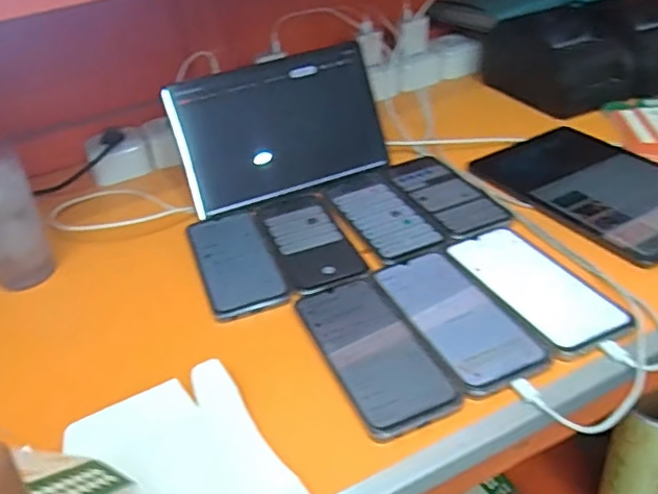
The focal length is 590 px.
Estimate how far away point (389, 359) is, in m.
0.499
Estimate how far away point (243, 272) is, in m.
0.631
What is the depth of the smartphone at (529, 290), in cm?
54.2
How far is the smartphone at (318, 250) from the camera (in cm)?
64.6
